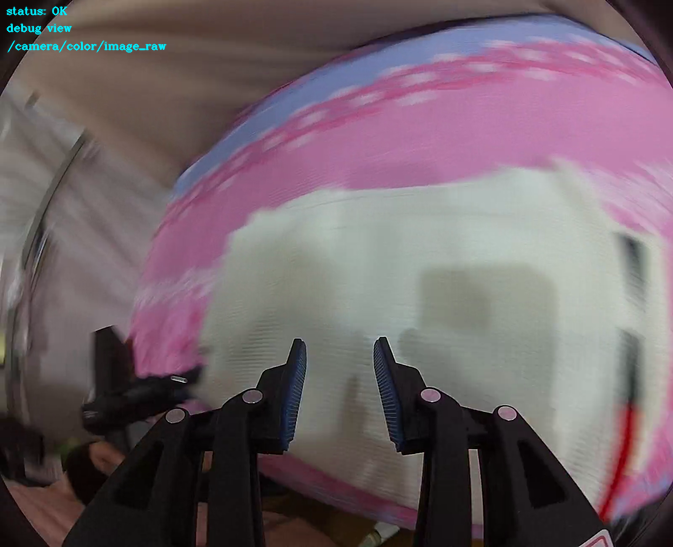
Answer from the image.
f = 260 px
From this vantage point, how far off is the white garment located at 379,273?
Around 23.2 centimeters.
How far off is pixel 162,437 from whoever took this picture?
Around 5.2 centimeters.
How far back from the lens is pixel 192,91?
Around 50.6 centimeters.
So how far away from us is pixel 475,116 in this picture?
Around 22.2 centimeters.
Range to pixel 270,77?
Around 51.4 centimeters.
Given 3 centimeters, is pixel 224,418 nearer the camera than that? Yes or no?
No.
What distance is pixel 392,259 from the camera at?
Around 23.0 centimeters.
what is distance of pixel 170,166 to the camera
Around 70.1 centimeters.
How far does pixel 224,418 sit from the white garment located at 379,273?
Around 18.8 centimeters.
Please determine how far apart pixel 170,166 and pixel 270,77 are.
Around 46.4 centimeters.
